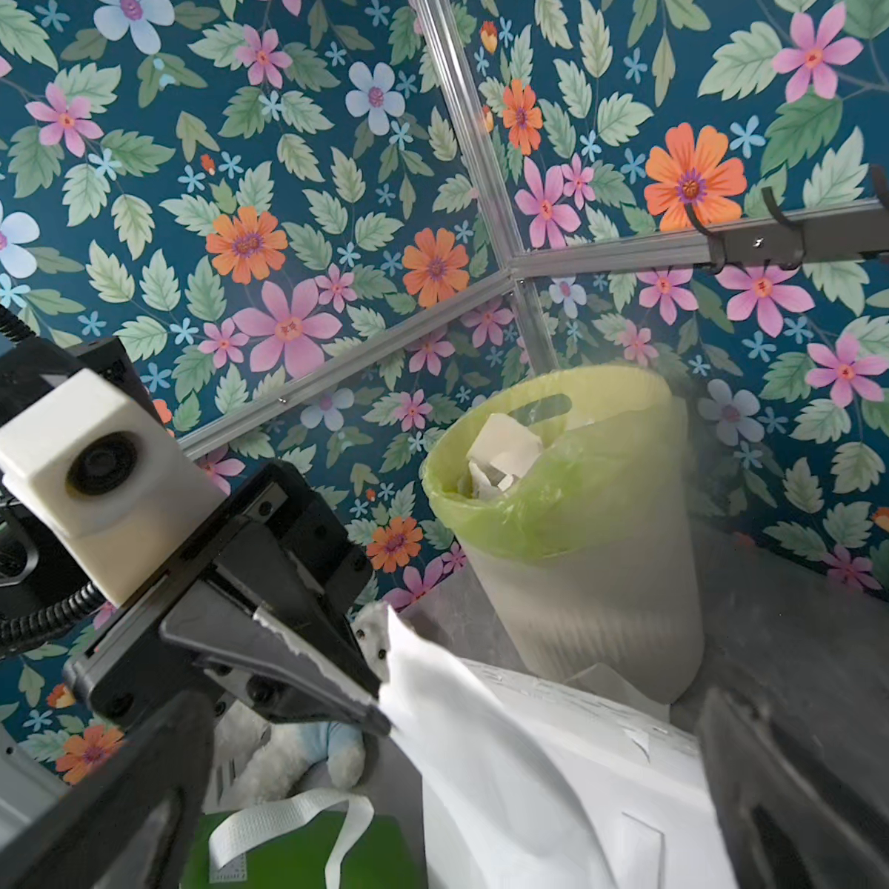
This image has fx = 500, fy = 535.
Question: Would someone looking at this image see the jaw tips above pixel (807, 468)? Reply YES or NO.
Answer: NO.

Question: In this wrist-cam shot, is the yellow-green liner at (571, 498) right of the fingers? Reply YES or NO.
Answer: YES.

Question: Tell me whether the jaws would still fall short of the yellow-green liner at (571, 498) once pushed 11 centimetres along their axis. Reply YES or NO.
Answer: YES.

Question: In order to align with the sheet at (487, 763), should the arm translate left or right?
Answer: right

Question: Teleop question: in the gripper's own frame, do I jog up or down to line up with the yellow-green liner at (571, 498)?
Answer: down

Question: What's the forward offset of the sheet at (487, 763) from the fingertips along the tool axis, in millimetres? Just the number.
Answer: 15

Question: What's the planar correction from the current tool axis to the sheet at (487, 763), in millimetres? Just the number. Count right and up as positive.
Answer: [10, -38]

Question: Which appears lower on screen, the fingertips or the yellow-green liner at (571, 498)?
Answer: The fingertips.

